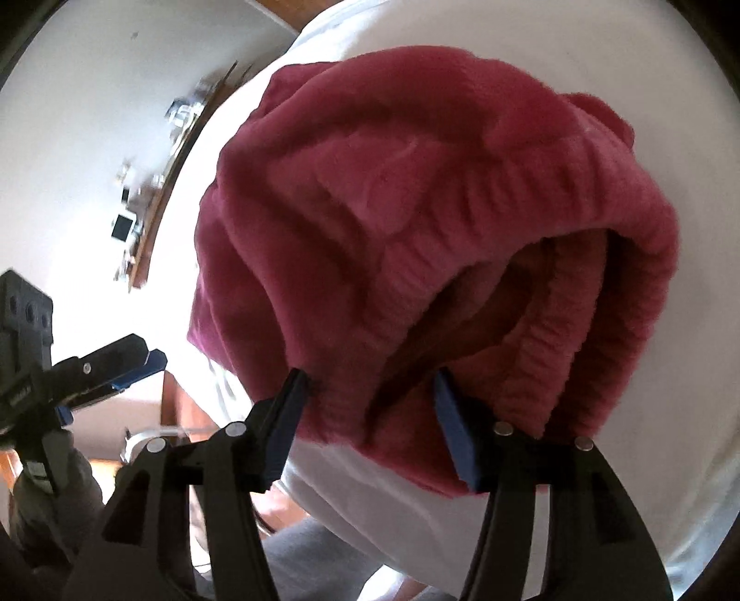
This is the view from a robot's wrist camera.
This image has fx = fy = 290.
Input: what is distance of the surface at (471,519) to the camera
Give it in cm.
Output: Somewhere near 15.8 cm.
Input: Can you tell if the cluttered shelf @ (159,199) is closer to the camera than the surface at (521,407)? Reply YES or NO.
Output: NO
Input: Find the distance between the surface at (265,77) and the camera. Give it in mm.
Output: It's 480 mm away.
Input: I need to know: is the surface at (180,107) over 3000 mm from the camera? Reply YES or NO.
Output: NO
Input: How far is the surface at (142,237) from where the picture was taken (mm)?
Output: Roughly 1635 mm from the viewpoint.
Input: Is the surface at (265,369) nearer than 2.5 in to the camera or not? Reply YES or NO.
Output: NO
